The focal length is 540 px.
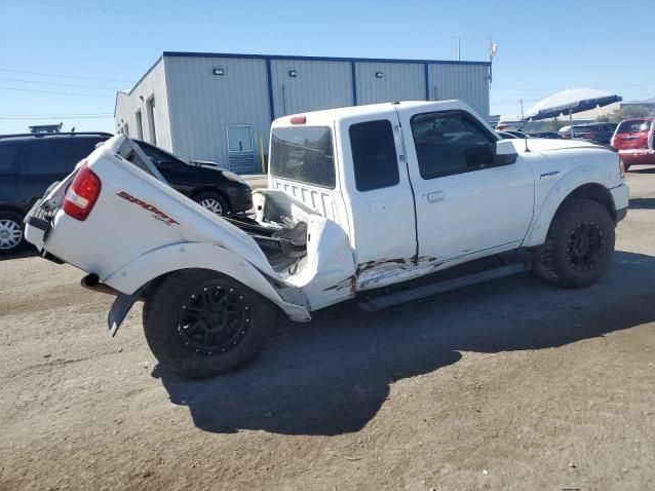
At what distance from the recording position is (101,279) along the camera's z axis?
12.2ft

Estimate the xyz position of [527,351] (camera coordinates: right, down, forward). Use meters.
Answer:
(1.58, 0.84, 4.26)

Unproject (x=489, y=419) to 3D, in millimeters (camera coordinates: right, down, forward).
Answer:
(1000, 1076, 3332)

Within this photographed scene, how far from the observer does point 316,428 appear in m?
3.39

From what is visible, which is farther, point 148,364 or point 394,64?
point 394,64

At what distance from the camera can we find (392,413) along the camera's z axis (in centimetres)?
349

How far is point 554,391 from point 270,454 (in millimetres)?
1931

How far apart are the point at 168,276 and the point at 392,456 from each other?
198cm

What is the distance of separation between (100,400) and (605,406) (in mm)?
3446

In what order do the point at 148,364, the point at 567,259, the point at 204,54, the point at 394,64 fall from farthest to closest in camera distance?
the point at 394,64
the point at 204,54
the point at 567,259
the point at 148,364

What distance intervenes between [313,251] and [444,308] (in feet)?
5.53

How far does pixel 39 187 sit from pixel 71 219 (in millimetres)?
6821

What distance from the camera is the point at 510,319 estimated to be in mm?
4922

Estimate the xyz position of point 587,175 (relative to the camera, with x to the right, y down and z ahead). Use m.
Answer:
(2.64, -0.71, 5.46)

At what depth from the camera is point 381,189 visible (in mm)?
4535

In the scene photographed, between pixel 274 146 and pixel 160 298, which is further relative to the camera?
pixel 274 146

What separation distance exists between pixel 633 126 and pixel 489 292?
1288cm

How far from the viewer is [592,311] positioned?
16.4 ft

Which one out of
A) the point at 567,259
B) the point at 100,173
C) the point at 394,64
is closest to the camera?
the point at 100,173

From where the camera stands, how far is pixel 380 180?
4.56 metres

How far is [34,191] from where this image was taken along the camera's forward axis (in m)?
9.32

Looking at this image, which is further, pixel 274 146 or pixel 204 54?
pixel 204 54

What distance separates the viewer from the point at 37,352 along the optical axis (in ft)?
15.9
